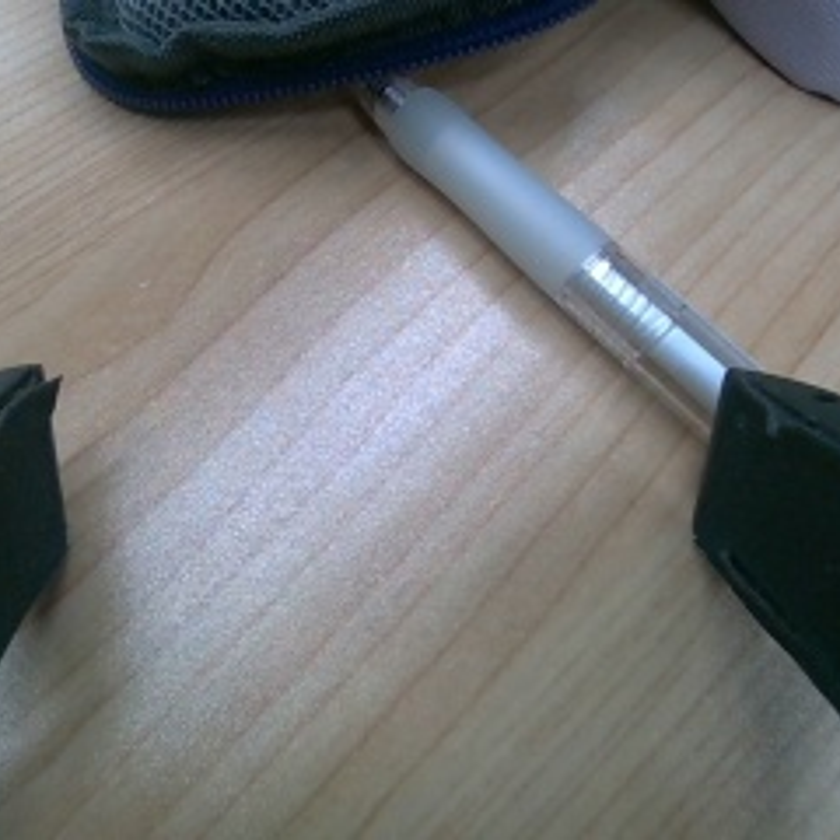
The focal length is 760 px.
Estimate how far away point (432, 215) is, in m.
0.12
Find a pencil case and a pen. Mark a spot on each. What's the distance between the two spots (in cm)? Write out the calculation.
Pencil case: pixel (176, 57), depth ≈ 11.5 cm
Pen: pixel (635, 313), depth ≈ 10.5 cm
Offset across the image ≈ 7.7 cm
Depth offset = 11.5 − 10.5 = 1.0 cm
Total distance = √(offset across the image² + depth offset²) = √(7.7² + 1.0²) = 7.8 cm
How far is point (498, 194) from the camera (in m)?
0.11
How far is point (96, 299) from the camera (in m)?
0.12
